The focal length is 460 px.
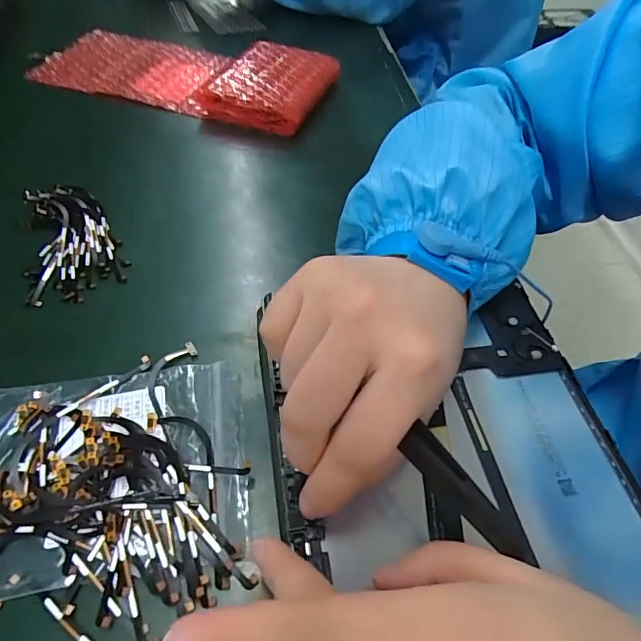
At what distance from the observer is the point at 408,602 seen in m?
0.122

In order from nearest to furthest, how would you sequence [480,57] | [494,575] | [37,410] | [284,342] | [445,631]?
1. [445,631]
2. [494,575]
3. [284,342]
4. [37,410]
5. [480,57]

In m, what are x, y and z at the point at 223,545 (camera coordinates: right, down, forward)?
(-0.041, 0.094, 0.194)

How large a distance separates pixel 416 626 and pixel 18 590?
0.161m

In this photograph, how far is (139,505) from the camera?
20.2cm

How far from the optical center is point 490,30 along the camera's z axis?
0.684m

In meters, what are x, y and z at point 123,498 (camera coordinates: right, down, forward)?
(-0.087, 0.078, 0.204)

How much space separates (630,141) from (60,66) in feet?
1.610

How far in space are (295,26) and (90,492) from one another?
59.7 centimetres

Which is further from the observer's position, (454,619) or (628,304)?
(628,304)

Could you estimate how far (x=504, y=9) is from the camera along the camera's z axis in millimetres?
655

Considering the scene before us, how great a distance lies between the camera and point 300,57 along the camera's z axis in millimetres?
450

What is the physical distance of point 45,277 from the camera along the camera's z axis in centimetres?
28.8

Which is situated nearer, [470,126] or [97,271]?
[470,126]

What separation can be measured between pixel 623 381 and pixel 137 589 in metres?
0.388

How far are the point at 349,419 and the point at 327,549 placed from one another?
5.8 centimetres

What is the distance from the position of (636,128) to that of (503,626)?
0.237 metres

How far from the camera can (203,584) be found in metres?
0.184

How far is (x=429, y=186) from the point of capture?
0.213m

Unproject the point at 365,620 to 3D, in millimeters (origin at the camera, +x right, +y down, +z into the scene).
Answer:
(11, 76, 117)

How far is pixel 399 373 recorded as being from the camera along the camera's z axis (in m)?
0.155

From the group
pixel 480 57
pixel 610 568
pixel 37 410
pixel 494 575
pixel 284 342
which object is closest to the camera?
pixel 494 575

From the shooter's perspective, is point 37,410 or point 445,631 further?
point 37,410
